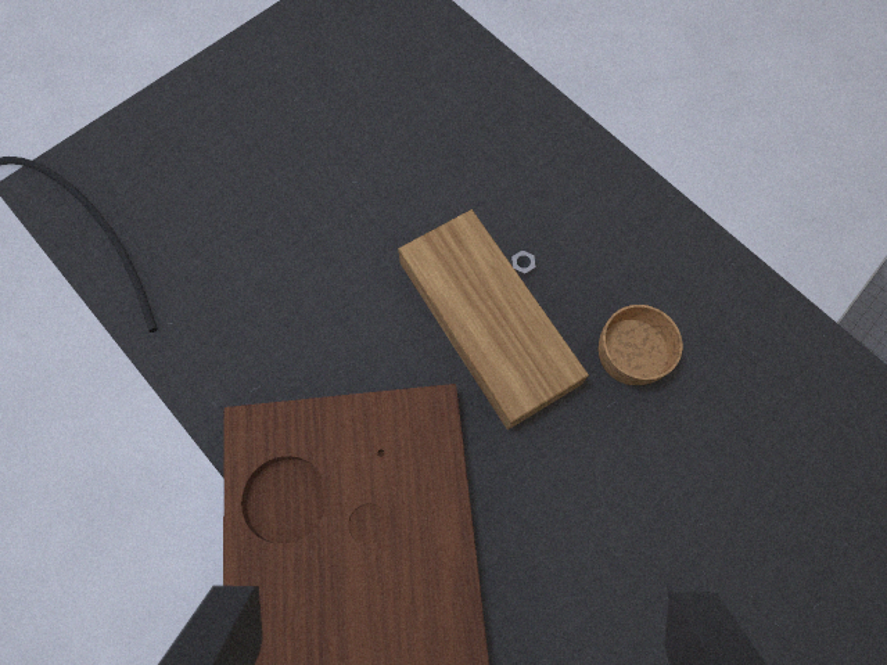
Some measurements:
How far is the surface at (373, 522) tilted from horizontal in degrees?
0°
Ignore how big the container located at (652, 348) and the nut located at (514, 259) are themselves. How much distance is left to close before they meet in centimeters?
6.5 centimeters
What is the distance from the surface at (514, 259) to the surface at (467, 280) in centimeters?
4.6 centimeters
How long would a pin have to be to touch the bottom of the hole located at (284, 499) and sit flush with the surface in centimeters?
1.2 centimeters
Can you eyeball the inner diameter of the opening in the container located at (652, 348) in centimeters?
4.9 centimeters
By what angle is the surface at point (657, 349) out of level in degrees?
1°
